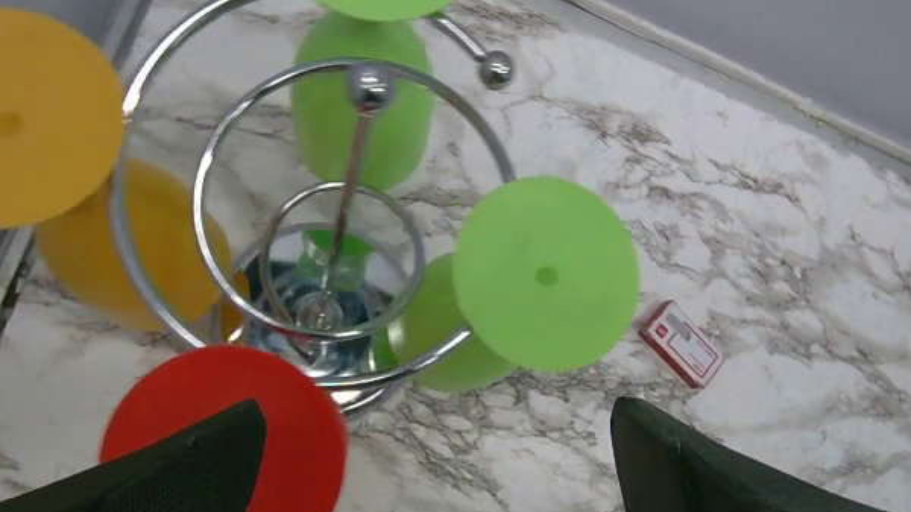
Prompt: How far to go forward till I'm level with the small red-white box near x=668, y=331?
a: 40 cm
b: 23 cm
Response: b

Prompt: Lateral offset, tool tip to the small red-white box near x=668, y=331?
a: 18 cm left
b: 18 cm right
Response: b

